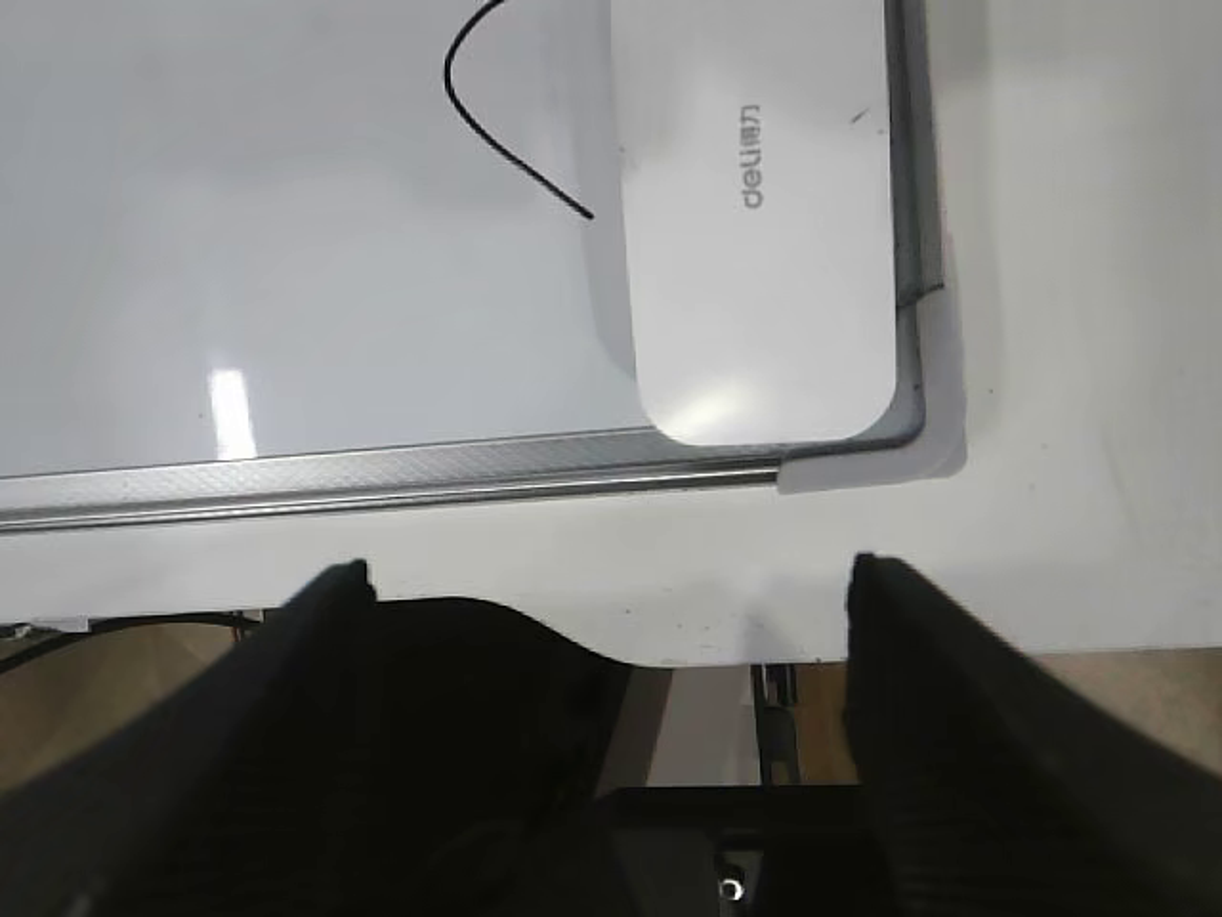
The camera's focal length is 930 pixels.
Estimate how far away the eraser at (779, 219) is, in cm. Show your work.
True size ≈ 6.1 cm
Endpoints: (622, 225), (891, 216)
Size in the image = √((891 − 622)² + (225 − 216)²) = 269 px
Distance = focal length × true size ÷ size in the image = 930 × 6.1 ÷ 269 = 21.1 cm
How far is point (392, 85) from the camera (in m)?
0.258
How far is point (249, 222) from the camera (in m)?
0.271
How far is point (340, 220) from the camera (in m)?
0.266
